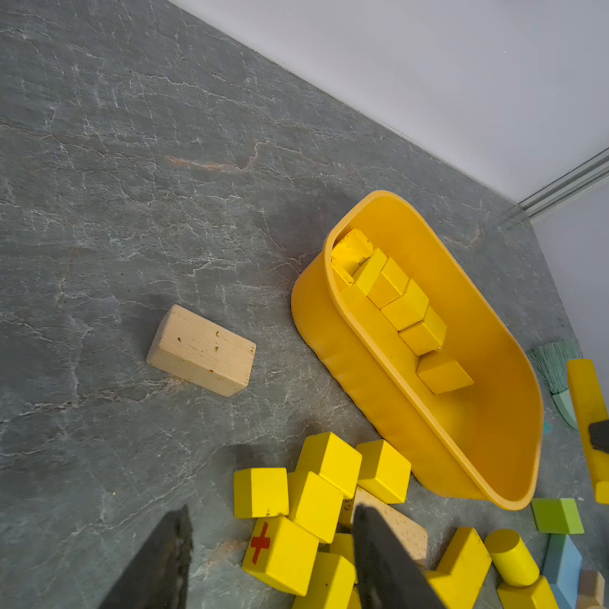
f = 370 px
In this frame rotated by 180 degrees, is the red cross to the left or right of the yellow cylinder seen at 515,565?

right

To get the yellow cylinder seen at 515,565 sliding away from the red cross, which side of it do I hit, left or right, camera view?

left

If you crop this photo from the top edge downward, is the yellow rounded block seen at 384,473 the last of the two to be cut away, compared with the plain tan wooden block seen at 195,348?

yes

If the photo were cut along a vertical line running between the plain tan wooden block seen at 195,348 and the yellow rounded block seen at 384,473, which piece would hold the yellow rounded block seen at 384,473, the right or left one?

right

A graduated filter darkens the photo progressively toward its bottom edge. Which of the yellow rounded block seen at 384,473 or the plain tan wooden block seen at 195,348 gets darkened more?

the yellow rounded block

